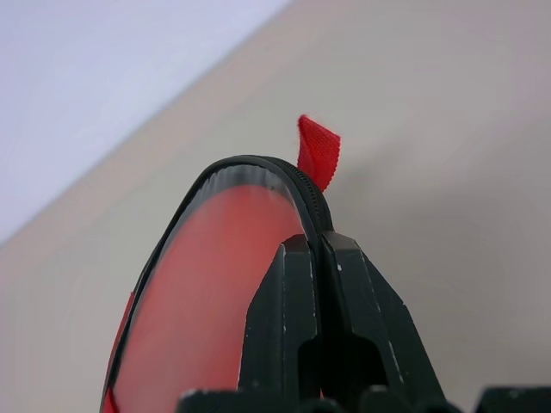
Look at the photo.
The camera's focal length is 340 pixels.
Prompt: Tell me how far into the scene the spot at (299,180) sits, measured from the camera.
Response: Somewhere near 0.107 metres.

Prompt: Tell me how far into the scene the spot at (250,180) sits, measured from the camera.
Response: Somewhere near 0.138 metres.

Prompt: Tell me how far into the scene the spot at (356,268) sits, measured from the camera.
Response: Somewhere near 0.072 metres.

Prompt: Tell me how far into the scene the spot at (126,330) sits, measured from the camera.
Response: Somewhere near 0.226 metres.

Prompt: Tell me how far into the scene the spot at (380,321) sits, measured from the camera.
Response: Somewhere near 0.063 metres.

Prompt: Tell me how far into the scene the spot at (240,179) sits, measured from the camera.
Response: Somewhere near 0.145 metres.

